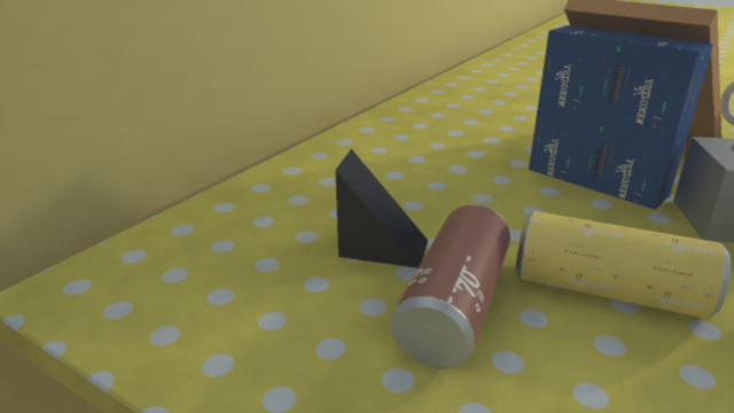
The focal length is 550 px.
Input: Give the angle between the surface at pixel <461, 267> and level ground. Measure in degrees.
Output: 16
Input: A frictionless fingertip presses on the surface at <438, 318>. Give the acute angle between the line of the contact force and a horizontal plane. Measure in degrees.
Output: 0
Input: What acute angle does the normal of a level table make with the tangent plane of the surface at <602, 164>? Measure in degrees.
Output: 0
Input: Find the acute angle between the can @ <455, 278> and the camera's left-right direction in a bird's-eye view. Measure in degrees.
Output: 68
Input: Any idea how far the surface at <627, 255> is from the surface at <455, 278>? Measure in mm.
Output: 128
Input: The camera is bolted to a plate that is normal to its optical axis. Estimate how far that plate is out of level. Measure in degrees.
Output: 62
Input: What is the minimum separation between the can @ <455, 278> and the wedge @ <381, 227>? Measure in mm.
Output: 20
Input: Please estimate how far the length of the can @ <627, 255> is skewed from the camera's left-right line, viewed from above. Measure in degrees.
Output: 22
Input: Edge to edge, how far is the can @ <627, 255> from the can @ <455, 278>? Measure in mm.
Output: 8
